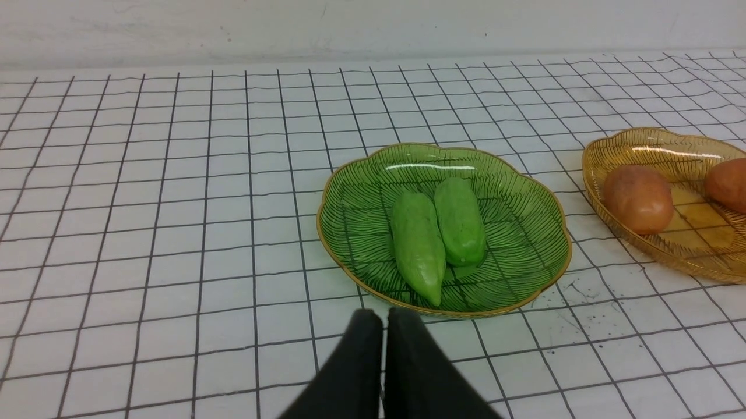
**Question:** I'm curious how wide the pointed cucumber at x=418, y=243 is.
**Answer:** 45 mm

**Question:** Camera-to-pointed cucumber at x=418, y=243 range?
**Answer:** 476 mm

